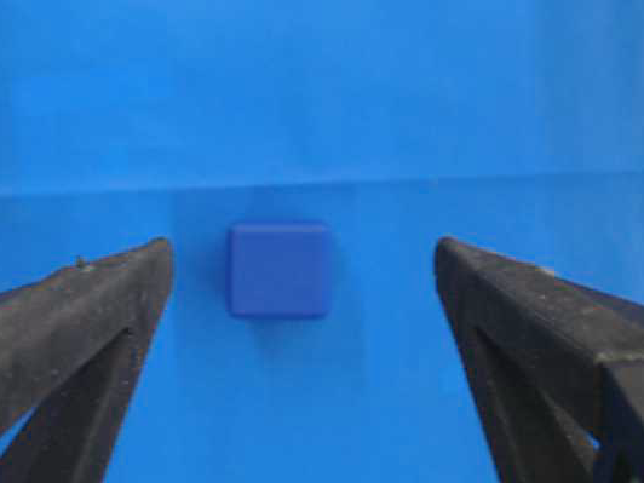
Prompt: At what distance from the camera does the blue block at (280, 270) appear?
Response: 31.1cm

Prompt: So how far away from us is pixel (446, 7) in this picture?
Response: 35.3cm

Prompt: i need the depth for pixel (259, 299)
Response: 31.1cm

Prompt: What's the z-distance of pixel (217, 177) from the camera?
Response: 35.4cm

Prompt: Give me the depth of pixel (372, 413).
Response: 35.4cm

